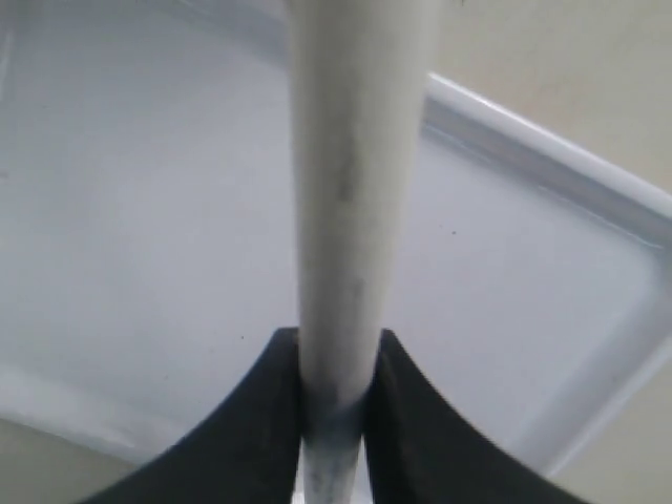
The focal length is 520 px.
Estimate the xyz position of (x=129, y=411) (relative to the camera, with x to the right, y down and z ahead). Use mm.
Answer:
(-85, 76, 217)

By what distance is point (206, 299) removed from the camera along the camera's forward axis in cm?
19.3

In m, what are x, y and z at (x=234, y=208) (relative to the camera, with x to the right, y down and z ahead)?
(-0.034, -0.007, 0.177)

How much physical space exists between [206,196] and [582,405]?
0.17 meters

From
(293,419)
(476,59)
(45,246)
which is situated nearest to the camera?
(293,419)

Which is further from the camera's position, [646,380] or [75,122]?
[646,380]

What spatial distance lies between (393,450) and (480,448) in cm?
1.3

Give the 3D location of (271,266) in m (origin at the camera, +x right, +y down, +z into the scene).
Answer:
(-0.023, 0.013, 0.186)

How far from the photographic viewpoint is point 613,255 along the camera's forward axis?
18.0 cm

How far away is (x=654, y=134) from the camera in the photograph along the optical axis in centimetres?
16.3

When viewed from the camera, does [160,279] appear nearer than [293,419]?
No

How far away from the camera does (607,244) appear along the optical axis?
0.586 feet

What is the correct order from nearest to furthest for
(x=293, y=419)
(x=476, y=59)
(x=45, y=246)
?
1. (x=293, y=419)
2. (x=476, y=59)
3. (x=45, y=246)

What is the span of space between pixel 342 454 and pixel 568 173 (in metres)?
0.12

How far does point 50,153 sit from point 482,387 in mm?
178

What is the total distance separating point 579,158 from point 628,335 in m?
0.08

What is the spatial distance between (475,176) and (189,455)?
129 mm

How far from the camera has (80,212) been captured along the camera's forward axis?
17.9 centimetres

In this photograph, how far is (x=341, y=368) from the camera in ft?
0.32

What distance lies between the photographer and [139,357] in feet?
0.67

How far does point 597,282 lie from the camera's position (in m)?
0.18

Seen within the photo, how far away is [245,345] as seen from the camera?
201mm

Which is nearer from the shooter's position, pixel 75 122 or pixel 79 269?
pixel 75 122
